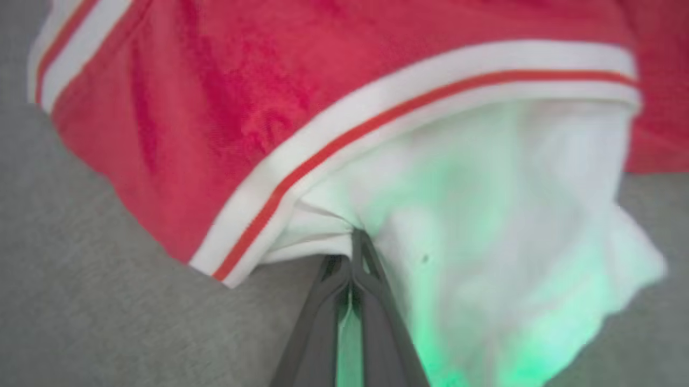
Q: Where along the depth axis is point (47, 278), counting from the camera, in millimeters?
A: 84
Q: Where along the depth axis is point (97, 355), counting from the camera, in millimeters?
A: 85
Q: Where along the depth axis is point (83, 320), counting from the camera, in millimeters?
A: 86
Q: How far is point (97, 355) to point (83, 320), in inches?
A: 0.5
